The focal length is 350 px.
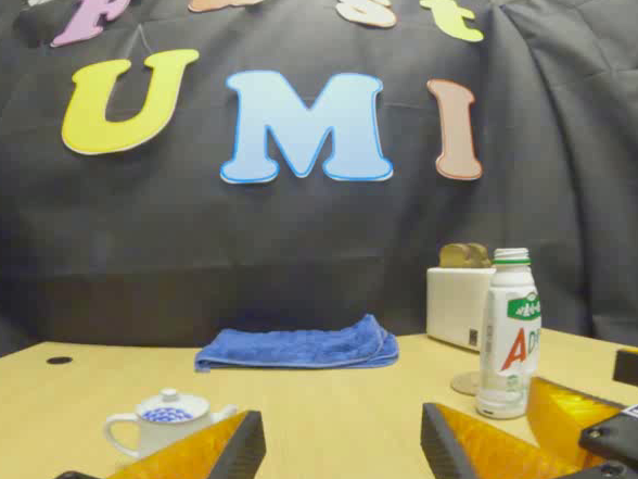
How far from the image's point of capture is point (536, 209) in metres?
0.65

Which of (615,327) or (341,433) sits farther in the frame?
(615,327)

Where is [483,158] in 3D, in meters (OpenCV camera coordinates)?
(0.346, -0.203, 0.663)

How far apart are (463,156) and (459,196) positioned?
3.94 inches

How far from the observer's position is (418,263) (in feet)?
2.10

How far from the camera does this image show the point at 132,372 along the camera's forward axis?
0.44m

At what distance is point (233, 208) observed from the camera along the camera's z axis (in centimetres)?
64.3

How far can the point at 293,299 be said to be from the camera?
63.6 cm

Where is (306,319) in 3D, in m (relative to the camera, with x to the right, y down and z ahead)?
(-0.024, 0.171, 0.636)

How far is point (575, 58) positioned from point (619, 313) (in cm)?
80.1

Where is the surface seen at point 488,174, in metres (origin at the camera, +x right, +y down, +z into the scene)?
(0.356, -0.163, 0.661)

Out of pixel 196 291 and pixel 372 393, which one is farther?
pixel 196 291

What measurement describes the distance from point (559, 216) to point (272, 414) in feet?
2.41

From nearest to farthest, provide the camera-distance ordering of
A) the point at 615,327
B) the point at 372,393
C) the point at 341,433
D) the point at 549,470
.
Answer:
the point at 549,470 → the point at 341,433 → the point at 372,393 → the point at 615,327

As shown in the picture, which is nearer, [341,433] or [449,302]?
[341,433]

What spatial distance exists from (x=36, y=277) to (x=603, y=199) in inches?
54.90

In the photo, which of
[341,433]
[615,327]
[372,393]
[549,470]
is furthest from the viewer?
[615,327]

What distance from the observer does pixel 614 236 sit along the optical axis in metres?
0.61

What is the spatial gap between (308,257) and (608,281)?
71.2 centimetres

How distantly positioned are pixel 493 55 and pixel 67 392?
1141 millimetres

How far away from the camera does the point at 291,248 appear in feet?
2.10

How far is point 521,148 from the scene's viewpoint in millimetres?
666

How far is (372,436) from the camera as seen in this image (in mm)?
307
